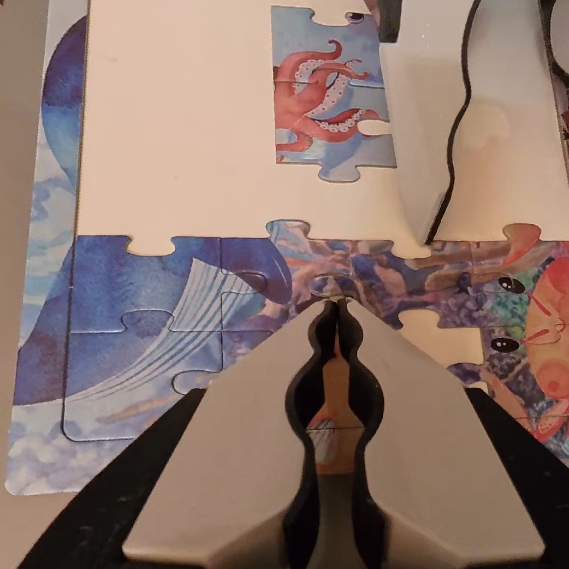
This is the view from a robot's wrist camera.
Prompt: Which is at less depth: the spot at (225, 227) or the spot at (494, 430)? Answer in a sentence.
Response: Of the spot at (225, 227) and the spot at (494, 430), the one in front from the camera's view is the spot at (494, 430).

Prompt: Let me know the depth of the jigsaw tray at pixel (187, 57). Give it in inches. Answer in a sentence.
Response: The scene depth at the jigsaw tray at pixel (187, 57) is 7.5 inches.

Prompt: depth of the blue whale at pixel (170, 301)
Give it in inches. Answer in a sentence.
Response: Measured from the camera, the blue whale at pixel (170, 301) is 6.1 inches away.

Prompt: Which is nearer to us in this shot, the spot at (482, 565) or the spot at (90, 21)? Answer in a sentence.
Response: Out of the spot at (482, 565) and the spot at (90, 21), closest to the camera is the spot at (482, 565).

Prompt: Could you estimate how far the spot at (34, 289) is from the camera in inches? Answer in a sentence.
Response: As far as I can tell, the spot at (34, 289) is 6.2 inches from the camera.

